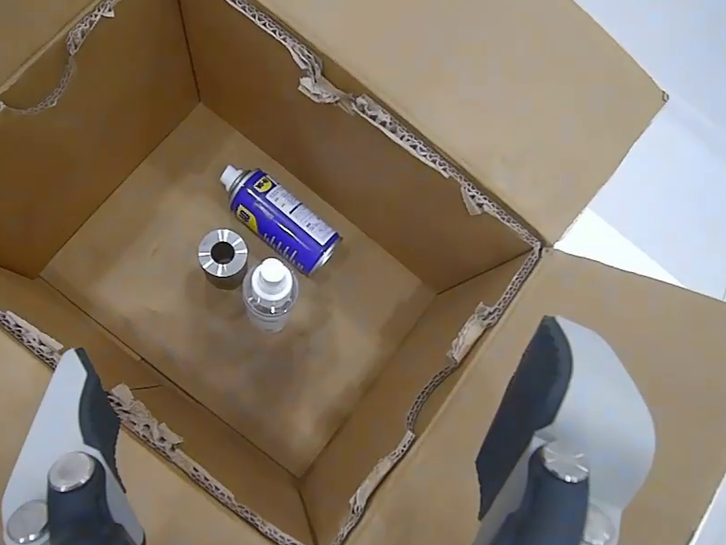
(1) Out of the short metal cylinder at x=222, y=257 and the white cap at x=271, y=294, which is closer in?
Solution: the white cap
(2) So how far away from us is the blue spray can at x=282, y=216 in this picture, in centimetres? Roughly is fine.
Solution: 36cm
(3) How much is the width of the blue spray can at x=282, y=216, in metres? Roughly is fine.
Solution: 0.04m
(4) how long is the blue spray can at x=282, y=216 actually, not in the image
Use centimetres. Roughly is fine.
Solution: 12cm
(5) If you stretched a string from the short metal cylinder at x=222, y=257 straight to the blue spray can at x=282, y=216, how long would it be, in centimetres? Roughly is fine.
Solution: 6cm
